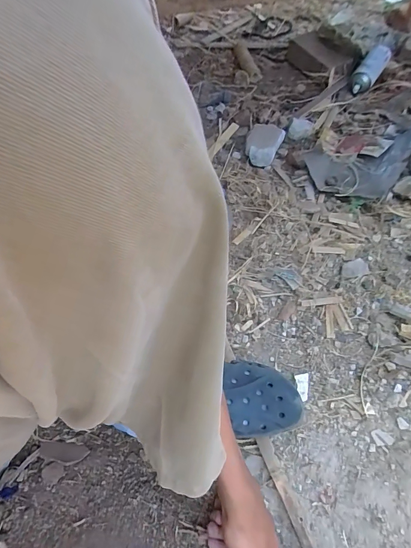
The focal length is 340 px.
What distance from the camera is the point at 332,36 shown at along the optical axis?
109.7cm

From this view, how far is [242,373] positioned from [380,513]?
261 millimetres

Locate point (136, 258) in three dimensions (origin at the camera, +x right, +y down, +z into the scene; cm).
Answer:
(-1.8, -0.4, 8.9)

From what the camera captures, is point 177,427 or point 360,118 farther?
point 360,118

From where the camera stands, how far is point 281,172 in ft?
2.89

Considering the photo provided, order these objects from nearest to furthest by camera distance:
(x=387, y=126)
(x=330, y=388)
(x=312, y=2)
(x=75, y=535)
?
(x=75, y=535), (x=330, y=388), (x=387, y=126), (x=312, y=2)

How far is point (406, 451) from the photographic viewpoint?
494 mm

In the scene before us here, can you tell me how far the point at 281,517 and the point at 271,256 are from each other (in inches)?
18.15

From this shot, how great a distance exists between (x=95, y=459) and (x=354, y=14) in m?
1.65

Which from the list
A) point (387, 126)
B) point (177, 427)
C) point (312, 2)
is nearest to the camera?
point (177, 427)

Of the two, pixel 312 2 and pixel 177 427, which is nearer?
pixel 177 427

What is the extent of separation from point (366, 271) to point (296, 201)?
9.10 inches

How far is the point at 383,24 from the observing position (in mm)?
1324

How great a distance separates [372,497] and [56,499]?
449mm

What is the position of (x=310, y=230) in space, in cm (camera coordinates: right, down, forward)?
(22.0, -8.8, 74.1)

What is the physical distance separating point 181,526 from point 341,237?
609mm

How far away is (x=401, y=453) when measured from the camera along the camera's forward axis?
49.2 centimetres

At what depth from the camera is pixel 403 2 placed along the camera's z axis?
4.547ft

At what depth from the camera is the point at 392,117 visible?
3.187ft

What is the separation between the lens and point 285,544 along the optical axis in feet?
1.38

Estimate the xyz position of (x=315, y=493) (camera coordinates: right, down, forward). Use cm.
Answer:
(15.6, 31.3, 45.8)

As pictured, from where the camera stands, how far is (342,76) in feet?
3.52

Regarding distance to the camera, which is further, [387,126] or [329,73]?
[329,73]
